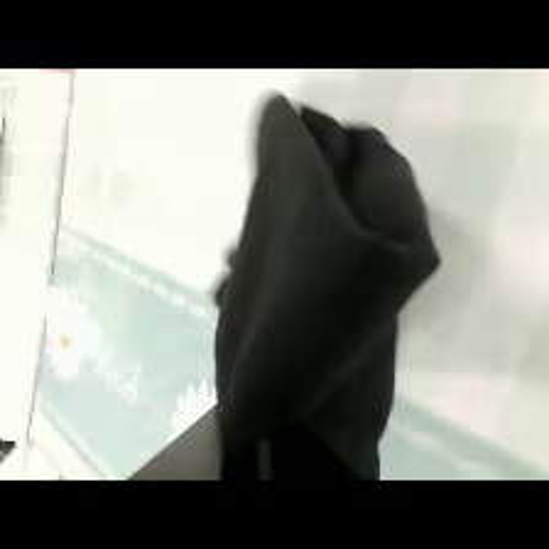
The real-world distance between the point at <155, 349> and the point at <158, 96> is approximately 24.9 cm.
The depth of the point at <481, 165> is 31.1 cm.
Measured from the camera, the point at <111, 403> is 63.3 cm away.
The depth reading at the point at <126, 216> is 60.1 cm.
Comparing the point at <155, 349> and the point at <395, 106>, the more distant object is the point at <155, 349>.
